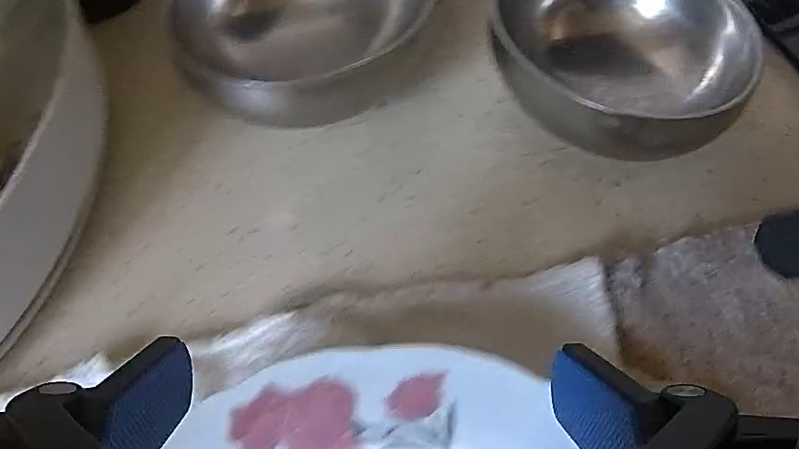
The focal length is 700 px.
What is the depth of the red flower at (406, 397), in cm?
19.6
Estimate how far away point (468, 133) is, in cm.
28.4
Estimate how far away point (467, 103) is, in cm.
29.5
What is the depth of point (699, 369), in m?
0.208
